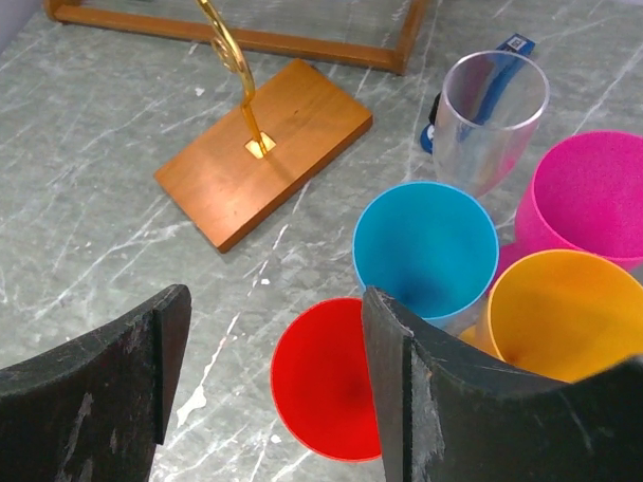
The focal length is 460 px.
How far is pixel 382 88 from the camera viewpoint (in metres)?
0.51

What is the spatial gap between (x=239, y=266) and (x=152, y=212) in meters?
0.12

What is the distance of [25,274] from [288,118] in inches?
12.93

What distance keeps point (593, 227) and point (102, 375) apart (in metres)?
0.35

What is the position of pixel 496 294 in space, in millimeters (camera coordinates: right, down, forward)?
(97, 30, 261)

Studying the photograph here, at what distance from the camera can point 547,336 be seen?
316 millimetres

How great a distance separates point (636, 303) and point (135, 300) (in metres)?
0.40

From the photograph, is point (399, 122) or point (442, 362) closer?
point (442, 362)

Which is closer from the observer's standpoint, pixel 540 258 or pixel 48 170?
pixel 540 258

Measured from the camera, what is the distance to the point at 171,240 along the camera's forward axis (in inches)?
18.46

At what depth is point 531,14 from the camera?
20.82 inches

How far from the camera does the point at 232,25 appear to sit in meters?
0.57

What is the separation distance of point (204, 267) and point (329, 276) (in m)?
0.12

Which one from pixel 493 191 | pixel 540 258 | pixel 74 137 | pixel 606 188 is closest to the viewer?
pixel 540 258

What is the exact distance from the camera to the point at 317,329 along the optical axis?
0.890ft

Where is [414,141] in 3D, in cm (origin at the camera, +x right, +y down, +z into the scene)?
(9.5, -10.4, 48.2)

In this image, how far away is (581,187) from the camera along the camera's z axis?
0.32 meters

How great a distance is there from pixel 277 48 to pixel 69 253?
1.087 ft

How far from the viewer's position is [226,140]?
48.5cm

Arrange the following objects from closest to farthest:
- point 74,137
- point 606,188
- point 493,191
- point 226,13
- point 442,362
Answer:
point 442,362, point 606,188, point 493,191, point 74,137, point 226,13

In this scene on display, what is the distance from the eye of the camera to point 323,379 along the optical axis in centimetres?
29.8

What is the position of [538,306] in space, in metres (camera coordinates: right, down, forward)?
(0.136, 0.041, 0.296)

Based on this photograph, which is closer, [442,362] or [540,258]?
[442,362]
